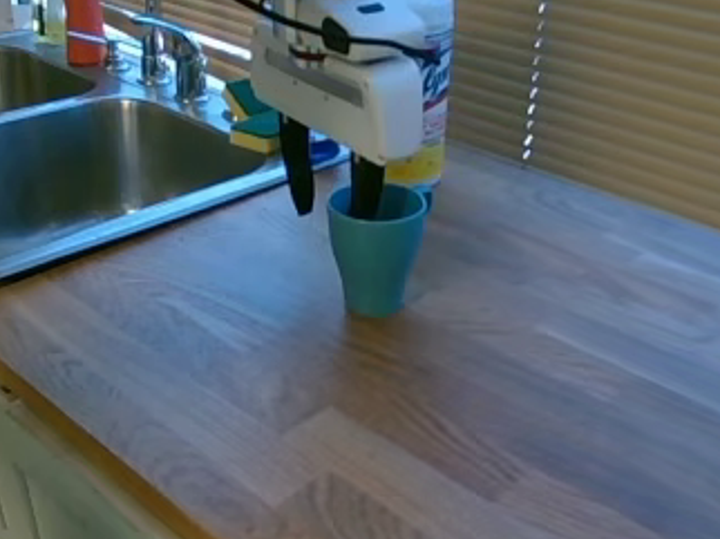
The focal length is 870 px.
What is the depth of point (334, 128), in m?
0.689
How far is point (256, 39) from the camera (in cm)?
74.6
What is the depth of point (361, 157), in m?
0.684
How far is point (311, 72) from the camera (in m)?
0.695
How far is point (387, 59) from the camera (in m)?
0.621
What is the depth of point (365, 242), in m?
0.742
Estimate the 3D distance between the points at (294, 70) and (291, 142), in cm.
7.0
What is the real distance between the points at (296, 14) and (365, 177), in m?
0.134
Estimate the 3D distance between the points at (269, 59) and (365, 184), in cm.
14.7
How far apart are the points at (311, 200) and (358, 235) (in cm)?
9.0
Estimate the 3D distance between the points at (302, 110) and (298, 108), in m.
0.007
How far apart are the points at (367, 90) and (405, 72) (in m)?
0.031
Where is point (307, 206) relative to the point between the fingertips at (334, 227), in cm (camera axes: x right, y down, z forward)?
-2.5, -2.1, 2.5
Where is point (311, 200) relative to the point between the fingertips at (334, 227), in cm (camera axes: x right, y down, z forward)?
-2.1, -2.7, 2.5
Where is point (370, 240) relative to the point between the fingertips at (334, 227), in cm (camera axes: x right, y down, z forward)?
3.1, 1.5, -3.3
